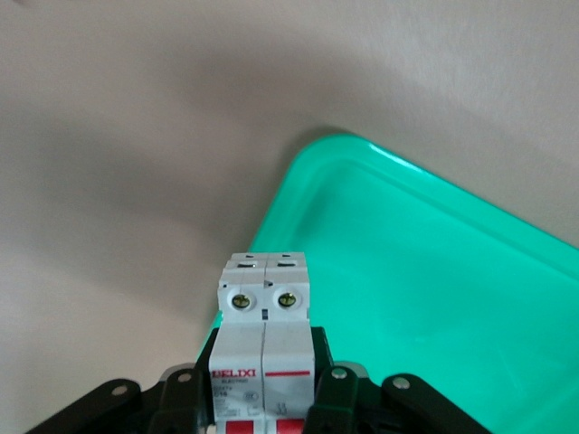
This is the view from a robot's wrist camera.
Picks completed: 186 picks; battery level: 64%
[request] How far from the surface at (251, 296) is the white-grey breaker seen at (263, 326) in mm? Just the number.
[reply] 13
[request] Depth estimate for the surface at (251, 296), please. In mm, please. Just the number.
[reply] 141
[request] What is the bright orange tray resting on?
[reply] The tray is actually green, and it is resting on a plain, light greyish surface.
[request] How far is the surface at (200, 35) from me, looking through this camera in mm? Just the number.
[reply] 221
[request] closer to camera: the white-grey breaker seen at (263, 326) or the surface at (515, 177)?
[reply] white-grey breaker seen at (263, 326)
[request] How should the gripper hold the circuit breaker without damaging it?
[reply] Grip it firmly but gently by the sides of its plastic casing, and avoid squeezing hard or dropping it.
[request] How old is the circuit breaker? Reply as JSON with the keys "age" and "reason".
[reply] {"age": null, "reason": "The age of the circuit breaker can't be told from the photo."}
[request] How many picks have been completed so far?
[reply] So far, 186 picks have been completed.
